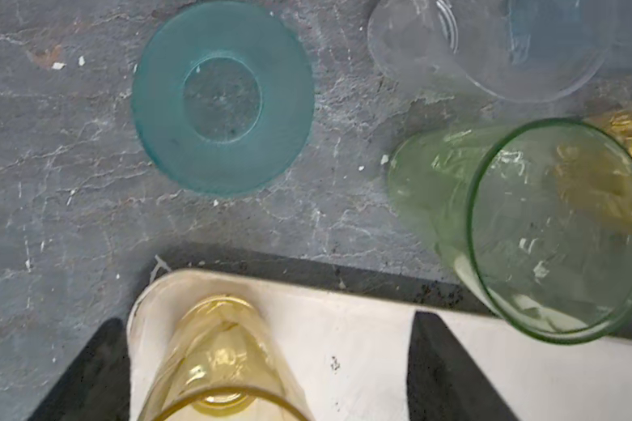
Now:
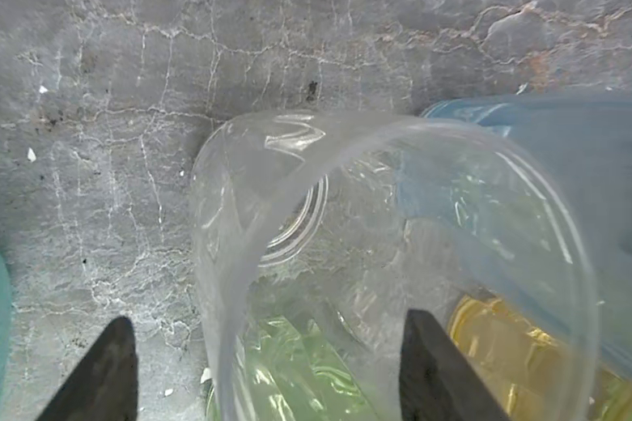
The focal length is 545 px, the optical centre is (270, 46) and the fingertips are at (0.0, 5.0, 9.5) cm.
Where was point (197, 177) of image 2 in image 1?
[370, 31]
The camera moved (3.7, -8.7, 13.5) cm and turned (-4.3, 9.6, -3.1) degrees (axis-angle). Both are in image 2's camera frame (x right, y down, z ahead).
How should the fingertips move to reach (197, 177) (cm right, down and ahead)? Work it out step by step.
Match in image 1: (370, 31)
Lens distortion: small
Without the rotation = (370, 31) rotated by (4.3, -9.6, 3.1) degrees = (280, -7)
Disparity in y = -7 - 177 = -184 px
Pixels from centre = -7 - 46 = -53 px
Depth = (focal length * move down - pixels from centre * move ahead) / disparity = (545 * (-8.7) - (-53) * 13.5) / (-184) = (-4741.5 - (-715.5)) / (-184) = -4026 / (-184) = 21.9 cm
Right of the camera: about -2.9 cm
Down from the camera: about 4.9 cm
Offset = (right, down, depth) - fingertips = (-2.9, 4.9, 21.9) - (0.0, 5.0, 9.5) = (-2.9, -0.1, 12.4) cm
If I closed now, would that point be between the fingertips? no
